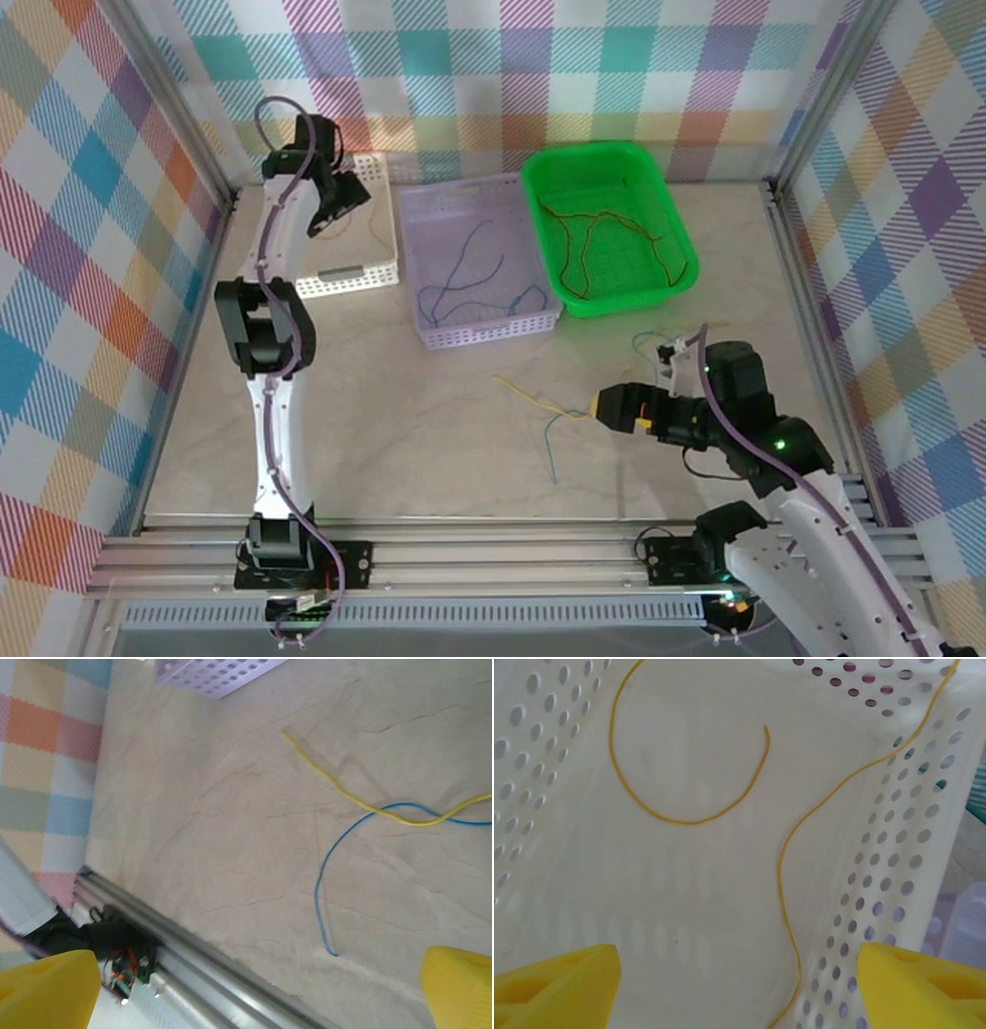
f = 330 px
How far do the fingertips need to slide left or right to match up with the metal rail at column 208, row 950?
(A) left 5.5 cm
(B) right 5.5 cm
A
Forward gap along the gripper's axis between gripper tips and the metal rail at column 208, row 950?
(A) 21.7 cm
(B) 47.2 cm
A
